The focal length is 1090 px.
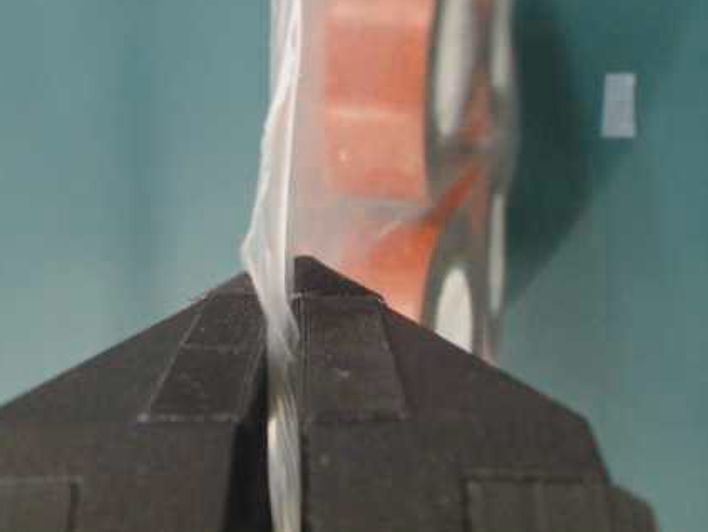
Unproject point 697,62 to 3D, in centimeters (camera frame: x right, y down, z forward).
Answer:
(9.3, -5.5, 29.9)

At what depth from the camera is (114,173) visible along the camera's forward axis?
0.35 meters

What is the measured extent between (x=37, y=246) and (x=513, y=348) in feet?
0.53

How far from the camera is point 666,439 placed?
1.098 feet

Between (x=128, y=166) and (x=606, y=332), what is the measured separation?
0.16 metres

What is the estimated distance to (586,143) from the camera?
31.2 centimetres

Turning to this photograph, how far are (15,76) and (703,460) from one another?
24.6cm

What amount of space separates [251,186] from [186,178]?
0.072ft

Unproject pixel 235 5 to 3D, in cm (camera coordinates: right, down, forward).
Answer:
(-3.5, -7.8, 32.3)

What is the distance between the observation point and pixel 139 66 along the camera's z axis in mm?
335

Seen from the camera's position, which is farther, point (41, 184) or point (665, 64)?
point (41, 184)

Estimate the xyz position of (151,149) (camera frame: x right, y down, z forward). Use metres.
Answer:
(-0.064, -0.037, 0.343)

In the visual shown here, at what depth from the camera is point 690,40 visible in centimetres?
29.8

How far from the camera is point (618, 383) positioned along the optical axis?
0.33 m

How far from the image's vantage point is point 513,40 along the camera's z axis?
30.8 cm

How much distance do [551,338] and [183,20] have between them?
148mm

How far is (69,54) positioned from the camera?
1.114ft

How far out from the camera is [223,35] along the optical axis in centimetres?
32.6
